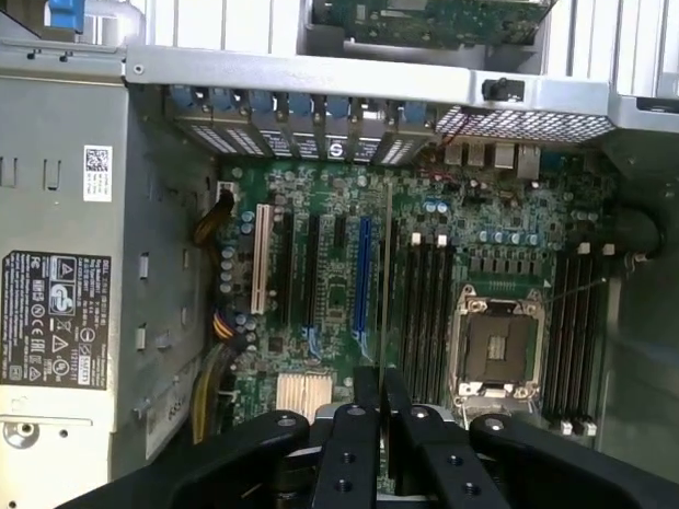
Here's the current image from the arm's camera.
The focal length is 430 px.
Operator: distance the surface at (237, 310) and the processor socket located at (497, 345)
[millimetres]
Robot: 217 millimetres
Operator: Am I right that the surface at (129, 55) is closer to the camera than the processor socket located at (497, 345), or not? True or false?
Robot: true
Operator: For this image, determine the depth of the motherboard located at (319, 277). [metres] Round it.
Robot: 0.35 metres
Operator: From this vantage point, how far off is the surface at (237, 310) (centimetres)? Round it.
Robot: 35 centimetres
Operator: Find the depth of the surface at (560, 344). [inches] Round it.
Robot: 14 inches
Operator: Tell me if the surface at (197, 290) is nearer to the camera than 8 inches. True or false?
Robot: false
